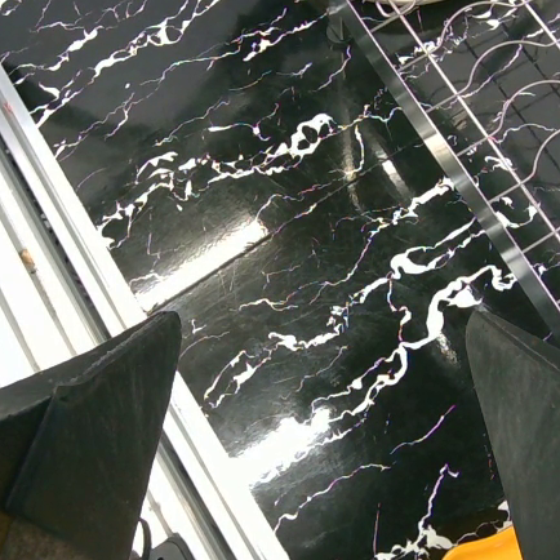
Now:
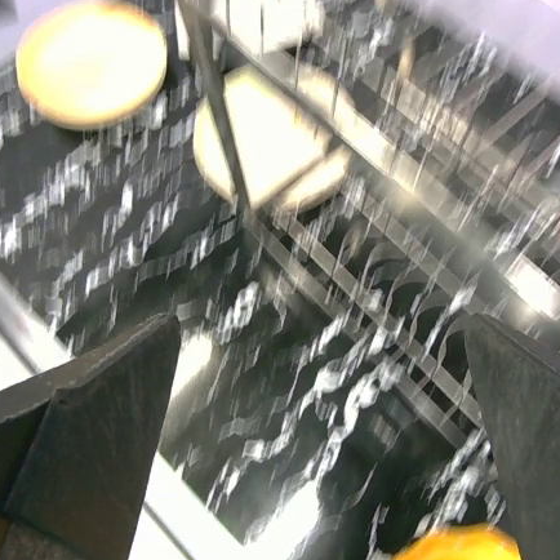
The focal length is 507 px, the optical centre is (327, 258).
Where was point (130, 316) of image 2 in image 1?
[150, 113]
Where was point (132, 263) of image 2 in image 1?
[164, 40]
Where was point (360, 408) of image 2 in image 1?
[453, 309]
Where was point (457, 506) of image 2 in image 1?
out of view
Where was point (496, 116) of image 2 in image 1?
out of view
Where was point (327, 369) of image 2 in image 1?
[416, 241]
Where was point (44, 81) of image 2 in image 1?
out of view
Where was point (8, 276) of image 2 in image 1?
out of view
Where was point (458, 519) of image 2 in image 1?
out of view
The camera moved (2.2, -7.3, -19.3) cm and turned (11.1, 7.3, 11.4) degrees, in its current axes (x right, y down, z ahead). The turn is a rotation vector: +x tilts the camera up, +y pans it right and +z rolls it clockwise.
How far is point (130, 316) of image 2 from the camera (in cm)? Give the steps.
Same point in image 1: (150, 113)
Lens distortion: small
Corrected for the turn = (150, 113) rotated by (-11.1, -7.3, -11.4) degrees = (64, 254)
Shift in x = 64 − 130 = -66 px
Pixels from centre = 64 − 327 = -263 px
Depth = (focal length × move right − pixels from centre × move ahead) / shift = (507 × 2.2 − (-263) × (-19.3)) / (-66) = (1115.4 − 5075.9) / (-66) = -3960.5 / (-66) = 60.0 cm
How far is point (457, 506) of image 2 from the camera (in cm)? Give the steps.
Same point in image 1: out of view, so can't triangulate
Estimated depth ≈ 51.2 cm
